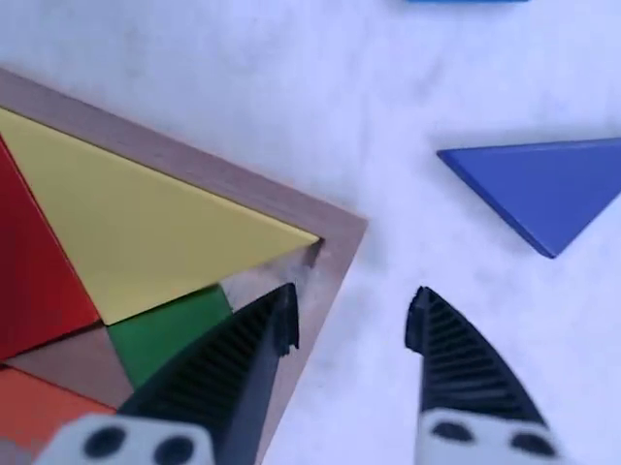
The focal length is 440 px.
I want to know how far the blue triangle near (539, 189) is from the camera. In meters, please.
0.134
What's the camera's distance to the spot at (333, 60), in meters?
0.134
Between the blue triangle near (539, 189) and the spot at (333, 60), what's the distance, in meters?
0.074
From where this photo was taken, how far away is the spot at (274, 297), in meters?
0.119
